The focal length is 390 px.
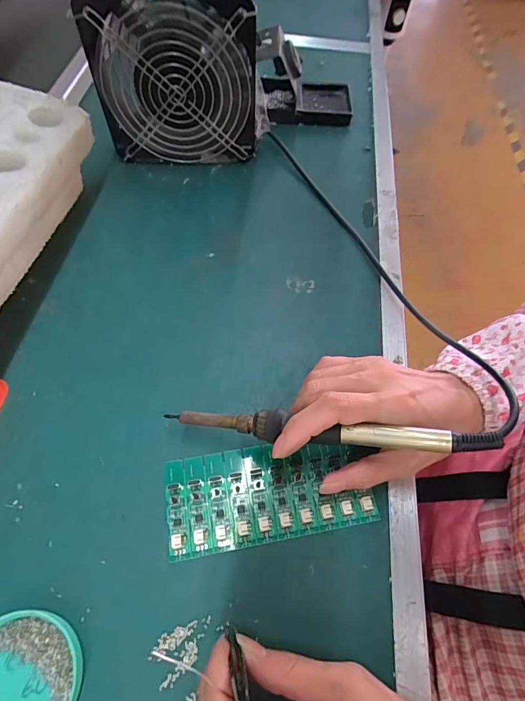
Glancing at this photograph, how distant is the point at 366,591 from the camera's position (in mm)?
242

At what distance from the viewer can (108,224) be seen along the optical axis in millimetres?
389

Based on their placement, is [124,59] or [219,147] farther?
[219,147]

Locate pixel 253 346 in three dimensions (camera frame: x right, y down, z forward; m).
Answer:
(-0.008, -0.003, 0.329)

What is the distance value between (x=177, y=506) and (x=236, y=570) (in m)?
0.055

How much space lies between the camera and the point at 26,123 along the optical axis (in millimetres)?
328

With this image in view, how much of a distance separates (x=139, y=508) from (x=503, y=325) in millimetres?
311

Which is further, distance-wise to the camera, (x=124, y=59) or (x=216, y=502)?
(x=124, y=59)

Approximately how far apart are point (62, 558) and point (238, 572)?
0.365 feet

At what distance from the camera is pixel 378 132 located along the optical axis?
466 millimetres

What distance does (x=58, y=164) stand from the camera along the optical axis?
32.1cm

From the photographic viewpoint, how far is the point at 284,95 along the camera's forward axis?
1.636 feet

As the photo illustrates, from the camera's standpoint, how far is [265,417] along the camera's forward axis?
0.250 metres

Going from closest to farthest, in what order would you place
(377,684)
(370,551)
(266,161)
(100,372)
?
(377,684) → (370,551) → (100,372) → (266,161)

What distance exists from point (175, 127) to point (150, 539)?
37.8 centimetres

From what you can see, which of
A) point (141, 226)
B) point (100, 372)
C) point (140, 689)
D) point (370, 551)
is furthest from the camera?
point (141, 226)

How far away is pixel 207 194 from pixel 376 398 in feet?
0.964

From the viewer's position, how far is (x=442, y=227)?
5.022ft

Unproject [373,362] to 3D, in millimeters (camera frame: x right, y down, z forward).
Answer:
(77, 8, 271)

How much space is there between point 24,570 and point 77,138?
333 millimetres

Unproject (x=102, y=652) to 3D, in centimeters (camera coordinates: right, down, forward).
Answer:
(-9.1, 17.1, 22.2)

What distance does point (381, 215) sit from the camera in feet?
1.319

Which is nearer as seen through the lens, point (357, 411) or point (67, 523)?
point (357, 411)
